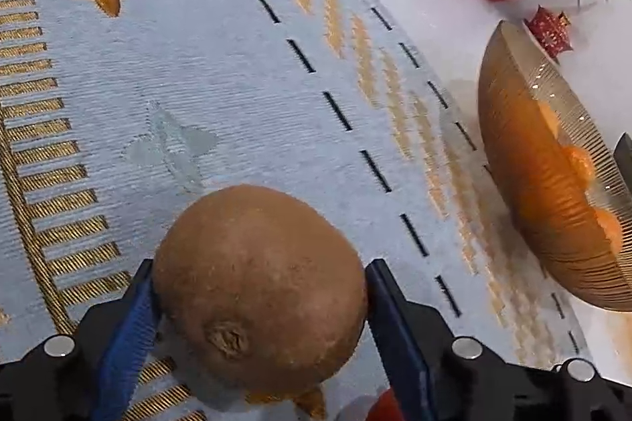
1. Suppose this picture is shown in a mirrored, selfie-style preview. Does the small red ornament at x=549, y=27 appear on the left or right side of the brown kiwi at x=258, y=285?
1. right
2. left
2
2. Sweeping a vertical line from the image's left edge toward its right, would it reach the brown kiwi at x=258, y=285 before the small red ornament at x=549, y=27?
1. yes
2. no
1
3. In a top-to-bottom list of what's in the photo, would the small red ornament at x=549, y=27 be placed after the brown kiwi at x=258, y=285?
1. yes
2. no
2
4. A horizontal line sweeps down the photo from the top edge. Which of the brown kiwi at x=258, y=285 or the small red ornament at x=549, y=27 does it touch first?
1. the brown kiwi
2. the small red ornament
2
